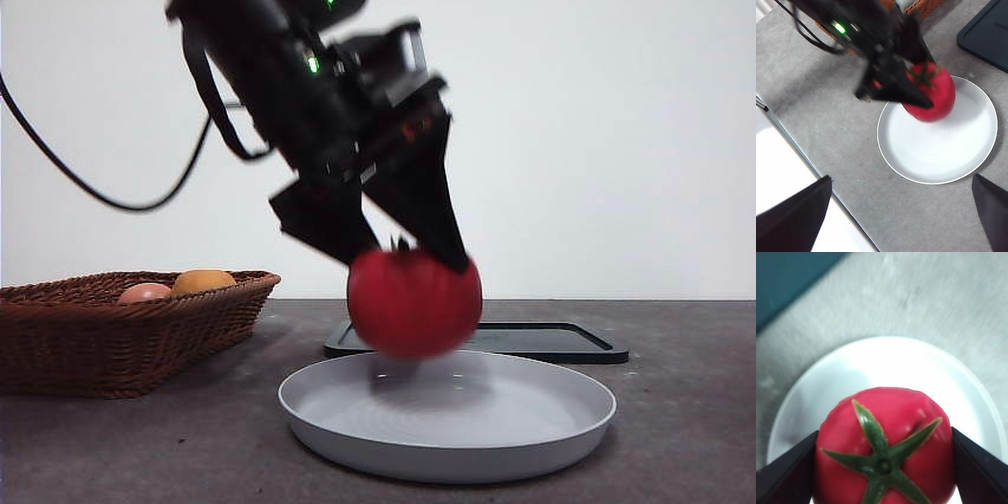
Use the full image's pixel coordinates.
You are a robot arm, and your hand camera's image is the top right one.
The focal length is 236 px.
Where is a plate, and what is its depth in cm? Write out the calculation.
Position in the image: (950, 147)
Edges: (883, 158), (995, 111)
Size in pixels = √((995 − 883)² + (158 − 111)²) = 121 px
True size ≈ 18.2 cm
Depth = focal length × true size ÷ size in pixels = 236 × 18.2 ÷ 121 = 35.5 cm
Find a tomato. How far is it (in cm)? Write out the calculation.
Position in the image: (935, 94)
Edges: (926, 122), (934, 63)
Size in pixels = √((934 − 926)² + (122 − 63)²) = 60 px
True size ≈ 8.1 cm
Depth = focal length × true size ÷ size in pixels = 236 × 8.1 ÷ 60 = 31.9 cm
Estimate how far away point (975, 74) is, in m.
0.40
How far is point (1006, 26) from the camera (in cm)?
42.1
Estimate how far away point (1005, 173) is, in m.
0.33
